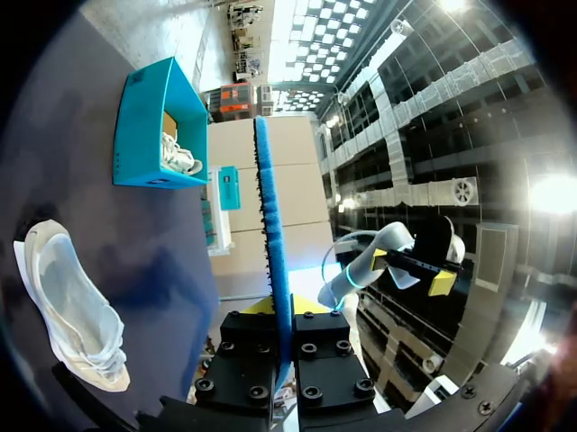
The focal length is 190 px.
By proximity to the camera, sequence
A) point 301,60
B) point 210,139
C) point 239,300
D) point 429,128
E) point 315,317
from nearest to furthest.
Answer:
point 315,317 < point 239,300 < point 210,139 < point 429,128 < point 301,60

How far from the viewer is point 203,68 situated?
2.851 metres

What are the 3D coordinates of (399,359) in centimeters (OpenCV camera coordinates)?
(340.8, 419.3, 381.6)

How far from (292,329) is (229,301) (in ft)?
7.653

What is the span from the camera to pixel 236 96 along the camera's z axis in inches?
132.25

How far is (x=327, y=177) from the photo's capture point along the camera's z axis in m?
7.366

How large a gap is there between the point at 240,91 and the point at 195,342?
4370mm

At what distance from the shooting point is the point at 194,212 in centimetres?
83.0

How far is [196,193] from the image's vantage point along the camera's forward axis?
0.872 meters

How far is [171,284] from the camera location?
1.677 ft

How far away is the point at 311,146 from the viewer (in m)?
2.456

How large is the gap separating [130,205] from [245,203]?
194.1 centimetres

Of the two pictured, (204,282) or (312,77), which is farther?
(312,77)

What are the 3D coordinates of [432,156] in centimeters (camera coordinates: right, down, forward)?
(313.7, -139.1, 304.8)

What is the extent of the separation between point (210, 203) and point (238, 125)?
1.320 meters

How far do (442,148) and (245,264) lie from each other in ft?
13.865

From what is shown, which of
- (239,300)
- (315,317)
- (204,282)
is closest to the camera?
(315,317)

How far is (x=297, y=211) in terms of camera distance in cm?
232.6

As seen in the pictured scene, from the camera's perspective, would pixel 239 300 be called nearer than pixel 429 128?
Yes

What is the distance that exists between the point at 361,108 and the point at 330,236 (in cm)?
481.0

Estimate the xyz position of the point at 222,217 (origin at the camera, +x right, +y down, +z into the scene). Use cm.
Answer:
(-60.6, -3.1, 172.5)

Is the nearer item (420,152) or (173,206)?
(173,206)

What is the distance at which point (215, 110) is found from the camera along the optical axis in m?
3.417
